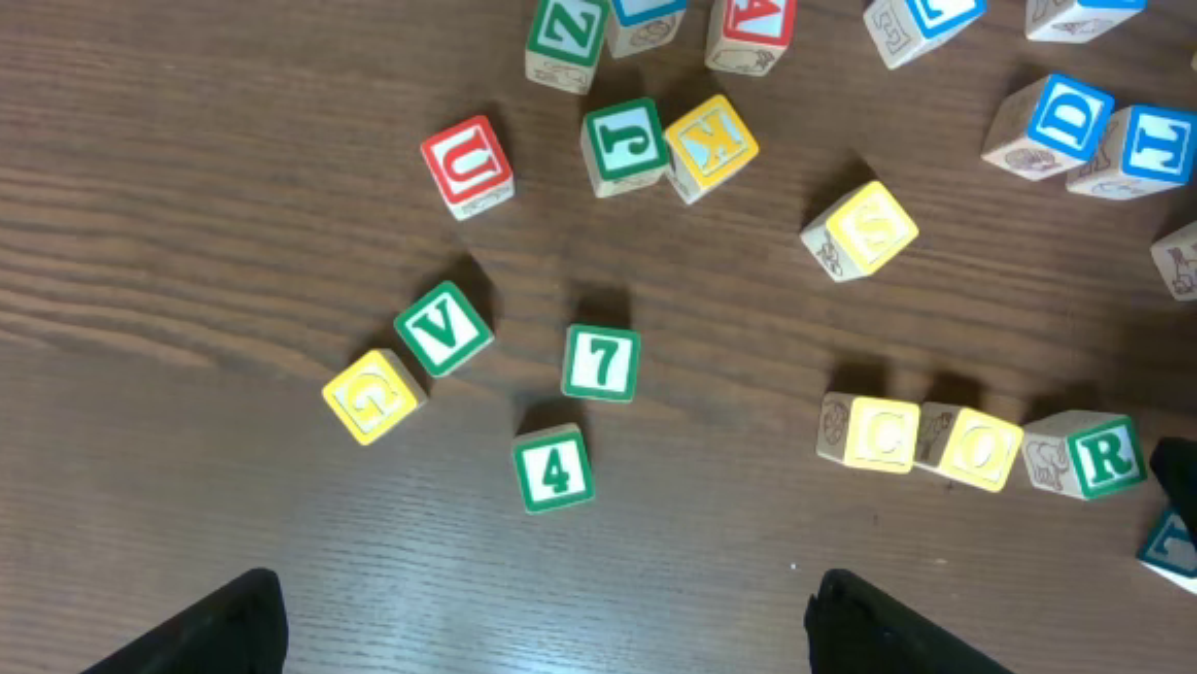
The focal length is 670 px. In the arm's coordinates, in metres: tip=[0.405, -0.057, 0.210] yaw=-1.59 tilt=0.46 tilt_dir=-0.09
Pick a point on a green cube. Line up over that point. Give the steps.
Green cube: pixel (443, 330)
Going straight down, the gripper lands at: (524, 453)
Error right in the image ≈ -0.033 m
Error up in the image ≈ 0.051 m
Image right, in the arm's axes = (cos(yaw), sin(yaw)) = (cos(-1.59), sin(-1.59)) = (-0.019, -1.000)
Image up, in the arm's axes = (-sin(yaw), cos(yaw)) = (1.000, -0.019)
Move = error right * image right + error up * image up = -0.033 * (-0.019, -1.000) + 0.051 * (1.000, -0.019) = (0.052, 0.032) m
Goal = tip + move = (0.405, -0.057) + (0.052, 0.032) = (0.457, -0.025) m
Length of the move = sqrt(0.052^2 + 0.032^2) = 0.061 m
Lined up already (within 0.02 m)? 0.061 >= 0.02, so no
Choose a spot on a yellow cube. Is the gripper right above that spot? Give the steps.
Yellow cube: pixel (375, 394)
Going straight down, the gripper lands at: (524, 453)
Error right in the image ≈ -0.061 m
Error up in the image ≈ 0.025 m
Image right, in the arm's axes = (cos(yaw), sin(yaw)) = (cos(-1.59), sin(-1.59)) = (-0.019, -1.000)
Image up, in the arm's axes = (-sin(yaw), cos(yaw)) = (1.000, -0.019)
Move = error right * image right + error up * image up = -0.061 * (-0.019, -1.000) + 0.025 * (1.000, -0.019) = (0.026, 0.061) m
Goal = tip + move = (0.405, -0.057) + (0.026, 0.061) = (0.431, 0.004) m
Length of the move = sqrt(0.026^2 + 0.061^2) = 0.066 m
Lined up (within 0.02 m)? 0.066 >= 0.02, so no
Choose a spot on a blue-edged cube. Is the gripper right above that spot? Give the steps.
Blue-edged cube: pixel (1047, 126)
Going straight down, the gripper lands at: (524, 453)
Error right in the image ≈ 0.221 m
Error up in the image ≈ 0.139 m
Image right, in the arm's axes = (cos(yaw), sin(yaw)) = (cos(-1.59), sin(-1.59)) = (-0.019, -1.000)
Image up, in the arm's axes = (-sin(yaw), cos(yaw)) = (1.000, -0.019)
Move = error right * image right + error up * image up = 0.221 * (-0.019, -1.000) + 0.139 * (1.000, -0.019) = (0.135, -0.224) m
Goal = tip + move = (0.405, -0.057) + (0.135, -0.224) = (0.540, -0.281) m
Length of the move = sqrt(0.135^2 + (-0.224)^2) = 0.262 m
Lined up (within 0.02 m)? 0.262 >= 0.02, so no
